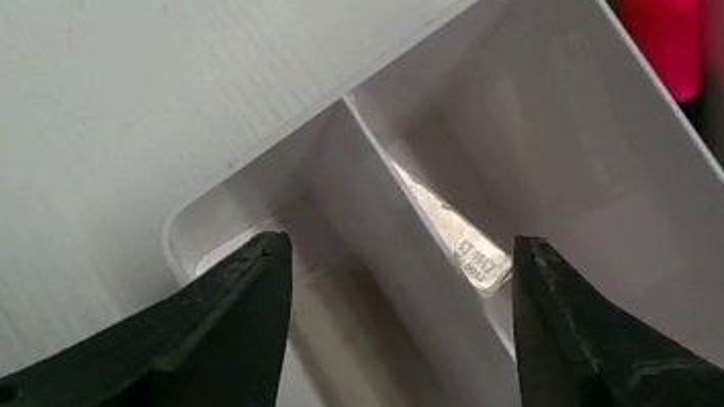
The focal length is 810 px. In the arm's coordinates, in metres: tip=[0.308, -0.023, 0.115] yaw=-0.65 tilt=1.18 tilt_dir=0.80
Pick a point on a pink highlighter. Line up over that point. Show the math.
Pink highlighter: at (657, 3)
Spot straight below the gripper: (321, 301)
Error right in the picture ≈ 0.069 m
Error up in the picture ≈ 0.066 m
Picture right, in the arm's axes = (cos(yaw), sin(yaw)) = (cos(-0.65), sin(-0.65)) = (0.796, -0.605)
Picture up, in the arm's axes = (-sin(yaw), cos(yaw)) = (0.605, 0.796)
Move = error right * picture right + error up * picture up = 0.069 * (0.796, -0.605) + 0.066 * (0.605, 0.796) = (0.095, 0.011) m
Goal = tip + move = (0.308, -0.023) + (0.095, 0.011) = (0.403, -0.012) m
Length of the move = sqrt(0.095^2 + 0.011^2) = 0.096 m
Already lined up (within 0.02 m)? 0.096 >= 0.02, so no
